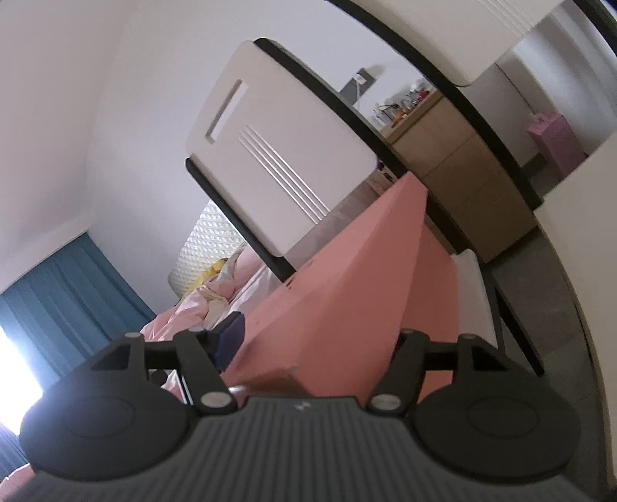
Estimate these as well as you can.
Q1. Could you estimate how far the spot at x=123, y=224 is from the camera?
A1. approximately 2.40 m

Q2. From where this photo was taken, how far away is the spot at x=177, y=115?
A2. approximately 1.58 m

Q3. Which is at less depth: the spot at x=289, y=126 or the spot at x=137, y=293?
A3. the spot at x=289, y=126

Q4. I'd like the distance from the camera to the spot at x=511, y=139.
A4. approximately 0.94 m

Q5. Please report the distance between the lens and the spot at x=231, y=262.
A5. approximately 1.34 m

Q6. Checking: how far is the spot at x=181, y=263 from my camera right now?
A6. approximately 2.11 m

